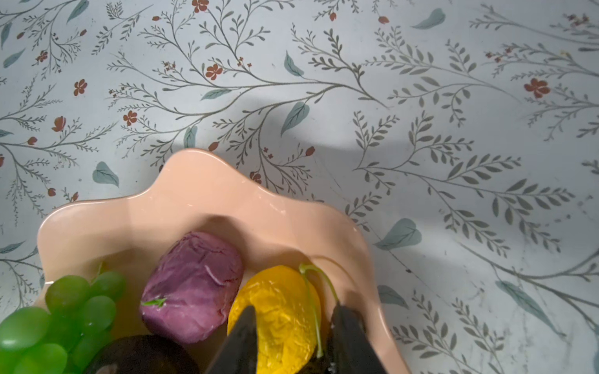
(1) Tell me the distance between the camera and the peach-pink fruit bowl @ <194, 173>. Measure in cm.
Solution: 16 cm.
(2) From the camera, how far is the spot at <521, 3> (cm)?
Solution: 20 cm.
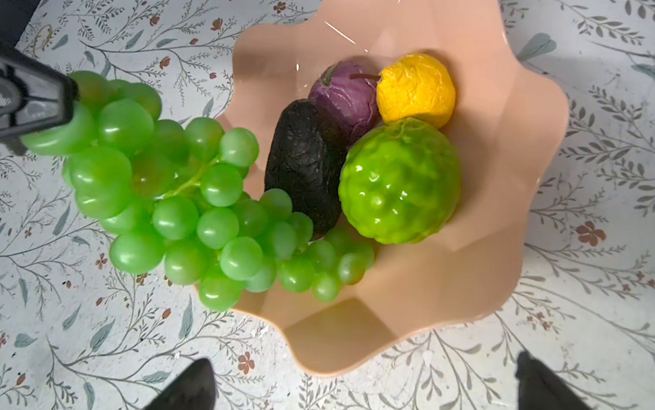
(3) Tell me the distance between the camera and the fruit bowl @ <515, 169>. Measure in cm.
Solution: 20 cm.
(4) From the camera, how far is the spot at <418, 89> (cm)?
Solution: 22 cm.
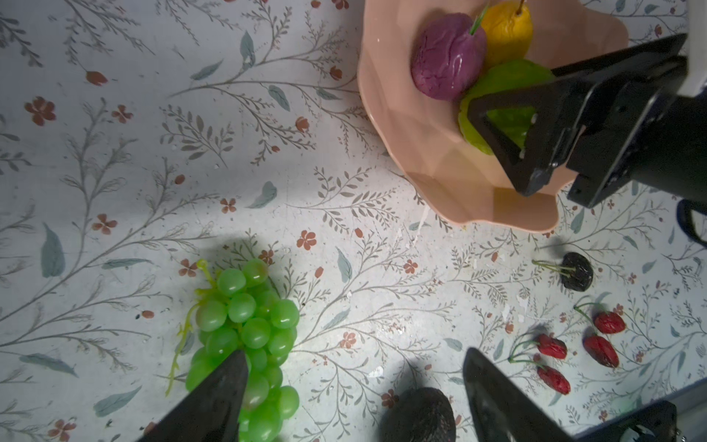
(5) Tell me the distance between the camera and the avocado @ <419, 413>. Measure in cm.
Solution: 22 cm.
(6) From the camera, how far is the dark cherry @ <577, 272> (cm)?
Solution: 27 cm.
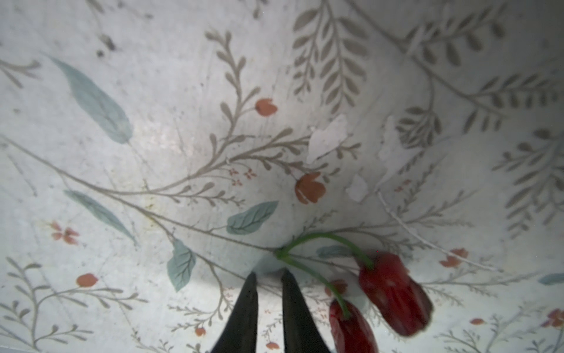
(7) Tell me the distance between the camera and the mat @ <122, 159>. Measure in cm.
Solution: 7 cm.
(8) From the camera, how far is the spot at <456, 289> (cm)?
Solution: 10 cm.
